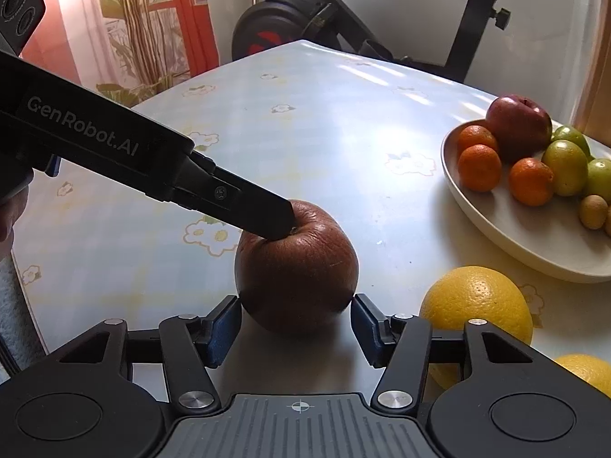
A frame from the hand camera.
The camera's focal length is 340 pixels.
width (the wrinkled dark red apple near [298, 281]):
0.049m
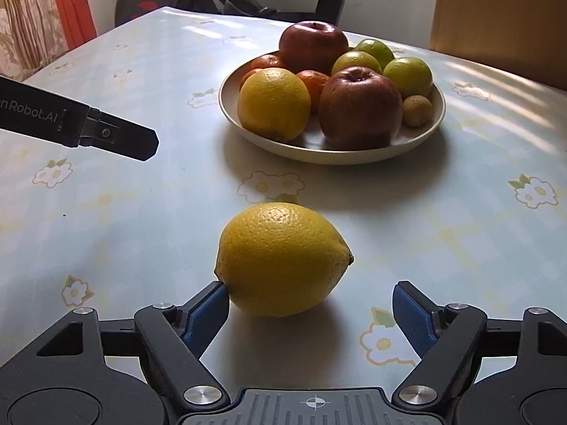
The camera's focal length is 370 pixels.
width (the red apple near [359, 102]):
0.060m
